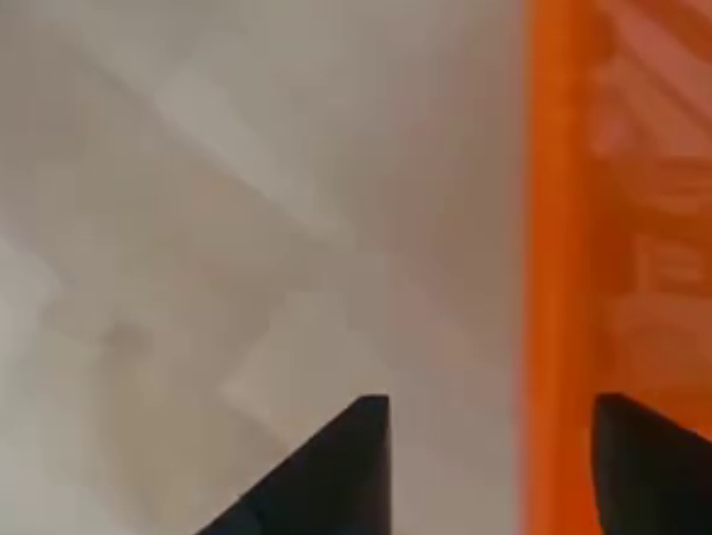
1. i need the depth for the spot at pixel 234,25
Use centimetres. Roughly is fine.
I'd estimate 19 centimetres.
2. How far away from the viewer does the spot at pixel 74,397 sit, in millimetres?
About 222 millimetres.
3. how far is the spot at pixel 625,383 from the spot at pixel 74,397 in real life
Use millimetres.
~147 millimetres
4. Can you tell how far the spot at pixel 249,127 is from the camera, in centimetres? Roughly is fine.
Close to 20 centimetres.
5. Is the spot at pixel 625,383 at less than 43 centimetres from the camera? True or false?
True
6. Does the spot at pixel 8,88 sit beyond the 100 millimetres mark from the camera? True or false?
True
